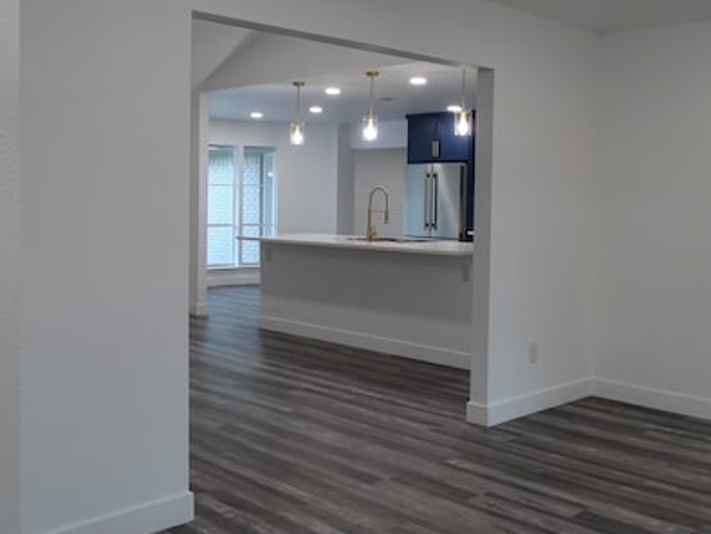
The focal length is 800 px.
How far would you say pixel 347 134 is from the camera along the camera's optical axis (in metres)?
12.6

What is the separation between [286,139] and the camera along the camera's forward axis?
12510 millimetres

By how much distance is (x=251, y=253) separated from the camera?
41.7 ft

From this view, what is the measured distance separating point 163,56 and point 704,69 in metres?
3.64

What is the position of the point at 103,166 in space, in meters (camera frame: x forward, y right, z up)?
(2.97, -0.96, 0.38)

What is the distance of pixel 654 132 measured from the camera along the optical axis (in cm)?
538

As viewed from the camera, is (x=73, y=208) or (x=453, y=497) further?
(x=453, y=497)

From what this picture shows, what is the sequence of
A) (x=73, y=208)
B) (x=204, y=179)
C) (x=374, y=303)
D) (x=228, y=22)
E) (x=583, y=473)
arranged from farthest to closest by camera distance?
(x=204, y=179) → (x=374, y=303) → (x=583, y=473) → (x=228, y=22) → (x=73, y=208)

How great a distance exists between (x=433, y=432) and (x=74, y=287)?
2.55 meters

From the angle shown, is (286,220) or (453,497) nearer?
(453,497)

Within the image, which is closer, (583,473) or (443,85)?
(583,473)

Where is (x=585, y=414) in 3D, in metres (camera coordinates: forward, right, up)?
(5.31, 1.47, -0.93)

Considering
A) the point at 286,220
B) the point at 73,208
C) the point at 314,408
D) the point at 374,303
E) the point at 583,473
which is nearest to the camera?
the point at 73,208

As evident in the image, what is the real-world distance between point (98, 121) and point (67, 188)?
28 centimetres

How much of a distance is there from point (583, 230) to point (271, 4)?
3004 millimetres

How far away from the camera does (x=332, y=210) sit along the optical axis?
12614 mm

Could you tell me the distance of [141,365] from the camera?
316 centimetres

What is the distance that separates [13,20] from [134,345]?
1738mm

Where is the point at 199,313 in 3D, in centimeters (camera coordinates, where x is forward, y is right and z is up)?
(880, -174, -51)

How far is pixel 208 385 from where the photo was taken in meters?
5.70

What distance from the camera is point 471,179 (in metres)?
10.4

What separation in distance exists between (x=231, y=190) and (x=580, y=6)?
8235 millimetres

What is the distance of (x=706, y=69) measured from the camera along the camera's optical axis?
16.9 feet
